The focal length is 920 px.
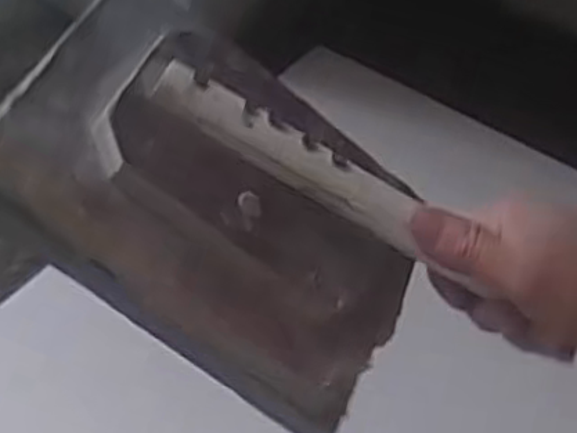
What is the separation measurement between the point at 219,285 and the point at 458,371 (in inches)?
12.56

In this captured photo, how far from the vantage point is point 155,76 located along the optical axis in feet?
1.46

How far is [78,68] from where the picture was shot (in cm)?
46.4

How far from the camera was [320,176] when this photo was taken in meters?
0.44

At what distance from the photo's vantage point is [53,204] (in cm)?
40.6

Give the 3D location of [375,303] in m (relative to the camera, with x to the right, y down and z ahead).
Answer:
(0.044, 0.044, 0.459)

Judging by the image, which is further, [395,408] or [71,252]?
[395,408]

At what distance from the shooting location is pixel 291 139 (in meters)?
0.44

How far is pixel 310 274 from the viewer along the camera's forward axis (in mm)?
440

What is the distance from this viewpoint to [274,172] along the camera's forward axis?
44.6cm

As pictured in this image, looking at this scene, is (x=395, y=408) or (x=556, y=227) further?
(x=395, y=408)

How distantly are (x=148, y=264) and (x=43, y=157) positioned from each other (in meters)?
0.07

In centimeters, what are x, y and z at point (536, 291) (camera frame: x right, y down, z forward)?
(11.9, 3.6, 43.5)

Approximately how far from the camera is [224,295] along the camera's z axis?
1.395 ft

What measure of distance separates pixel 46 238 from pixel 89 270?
0.081 feet

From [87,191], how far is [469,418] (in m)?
0.40

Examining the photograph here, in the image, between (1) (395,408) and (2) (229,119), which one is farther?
(1) (395,408)

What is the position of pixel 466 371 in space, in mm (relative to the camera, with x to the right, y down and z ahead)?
(134, 117, 688)

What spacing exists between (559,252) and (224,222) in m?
0.16

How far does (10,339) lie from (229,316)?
0.33 metres

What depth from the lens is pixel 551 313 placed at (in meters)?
0.44
